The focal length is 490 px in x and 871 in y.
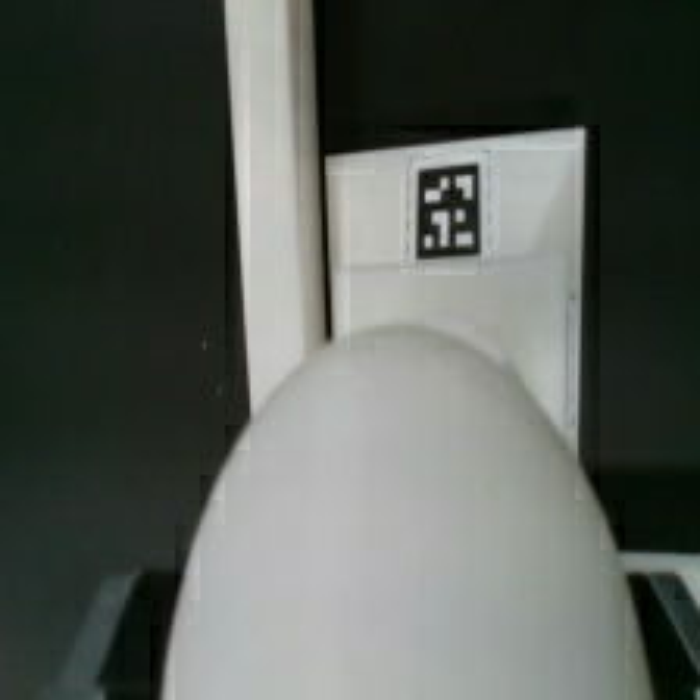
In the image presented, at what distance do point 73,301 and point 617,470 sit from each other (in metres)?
0.221

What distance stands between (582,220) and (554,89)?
1.07 inches

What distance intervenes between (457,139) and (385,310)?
6.9 centimetres

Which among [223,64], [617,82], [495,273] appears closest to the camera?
[495,273]

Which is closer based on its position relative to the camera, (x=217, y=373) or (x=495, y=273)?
(x=495, y=273)

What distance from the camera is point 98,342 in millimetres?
213

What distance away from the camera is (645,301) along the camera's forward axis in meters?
0.168

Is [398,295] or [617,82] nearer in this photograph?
[398,295]

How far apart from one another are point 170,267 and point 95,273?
0.035m

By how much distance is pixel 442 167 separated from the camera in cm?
16.4

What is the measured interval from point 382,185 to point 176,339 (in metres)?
0.096

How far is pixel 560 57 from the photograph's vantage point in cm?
16.4

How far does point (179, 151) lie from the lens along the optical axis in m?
0.195

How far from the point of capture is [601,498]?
180 mm

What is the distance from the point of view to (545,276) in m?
0.114

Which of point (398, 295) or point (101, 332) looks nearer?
point (398, 295)

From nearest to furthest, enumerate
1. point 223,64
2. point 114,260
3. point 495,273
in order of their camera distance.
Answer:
point 495,273 → point 223,64 → point 114,260

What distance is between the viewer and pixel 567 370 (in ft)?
0.381

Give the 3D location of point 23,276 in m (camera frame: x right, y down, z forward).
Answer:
(-0.145, -0.017, 0.217)

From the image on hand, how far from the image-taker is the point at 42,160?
0.207 metres

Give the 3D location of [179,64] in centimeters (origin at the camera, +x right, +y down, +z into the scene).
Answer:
(-6.7, -6.1, 19.0)

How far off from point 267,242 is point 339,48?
0.050 m

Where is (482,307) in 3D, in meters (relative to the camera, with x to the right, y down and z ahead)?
(0.030, -0.005, 0.117)
